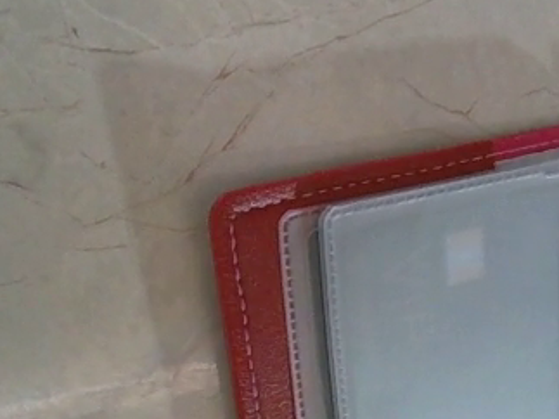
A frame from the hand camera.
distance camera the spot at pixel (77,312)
119 mm
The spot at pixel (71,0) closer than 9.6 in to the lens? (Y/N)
Y
